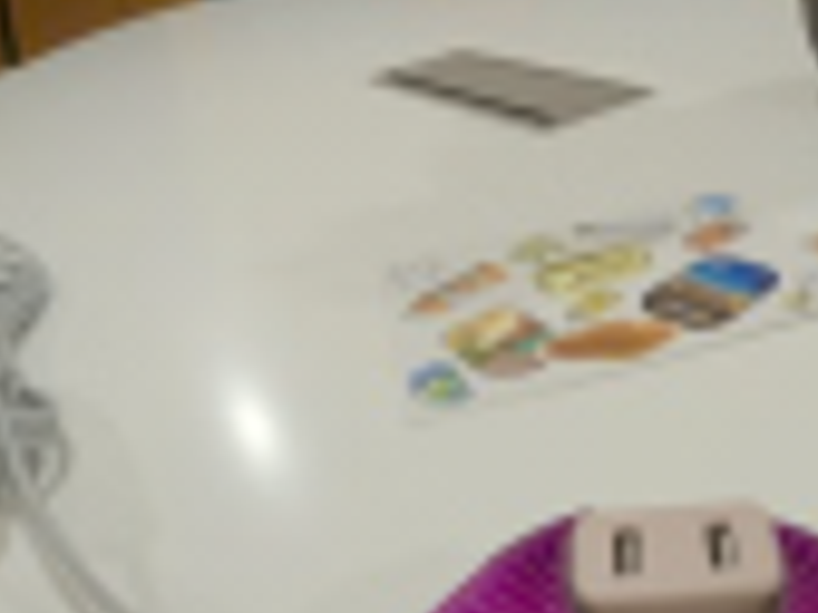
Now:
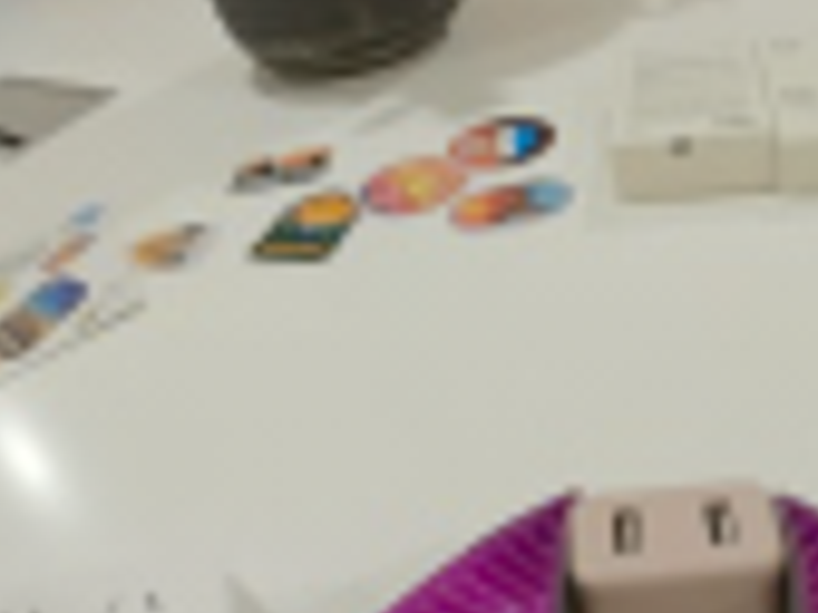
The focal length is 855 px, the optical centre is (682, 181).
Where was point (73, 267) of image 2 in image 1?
[735, 249]
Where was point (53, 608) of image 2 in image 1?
out of view
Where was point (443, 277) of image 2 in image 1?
out of view
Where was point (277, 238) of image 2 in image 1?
out of view
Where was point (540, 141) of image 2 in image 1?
out of view
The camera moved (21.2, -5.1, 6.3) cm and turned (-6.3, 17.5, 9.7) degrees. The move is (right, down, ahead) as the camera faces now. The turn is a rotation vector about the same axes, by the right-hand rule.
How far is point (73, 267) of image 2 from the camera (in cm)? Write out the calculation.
Same point in image 1: (735, 249)
Lens distortion: too large to triangulate
Depth ~ 35.8 cm
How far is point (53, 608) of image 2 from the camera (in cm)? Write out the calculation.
Same point in image 1: out of view, so can't triangulate
Depth ~ 15.7 cm
